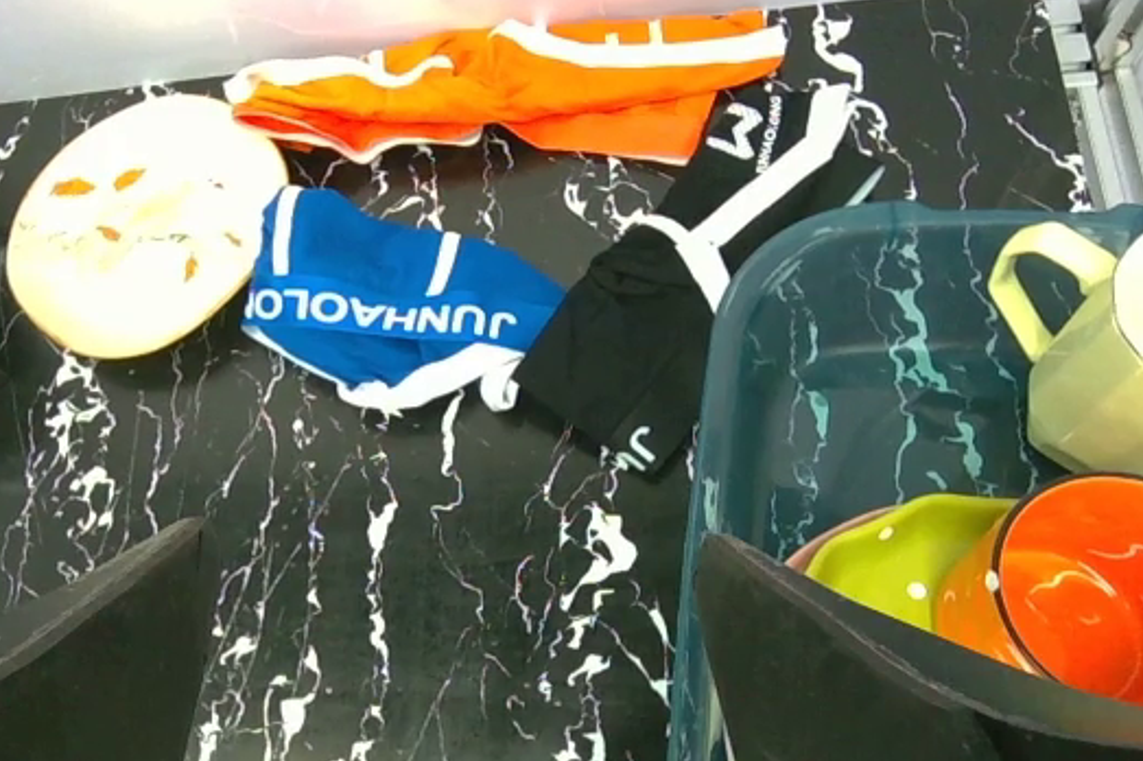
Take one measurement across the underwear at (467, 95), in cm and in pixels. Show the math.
True span: about 32.0 cm
Endpoints: (233, 104), (735, 85)
Span in pixels = sqrt((735 - 233)^2 + (104 - 85)^2) = 502 px
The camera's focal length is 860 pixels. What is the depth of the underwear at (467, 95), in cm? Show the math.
Depth = focal length * true span / span in pixels = 860 * 32.0 / 502 = 54.8 cm
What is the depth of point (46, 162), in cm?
63.6
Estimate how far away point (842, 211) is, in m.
0.393
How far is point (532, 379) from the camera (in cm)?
46.0
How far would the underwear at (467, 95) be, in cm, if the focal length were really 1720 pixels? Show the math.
Depth = focal length * true span / span in pixels = 1720 * 32.0 / 502 = 109.6 cm
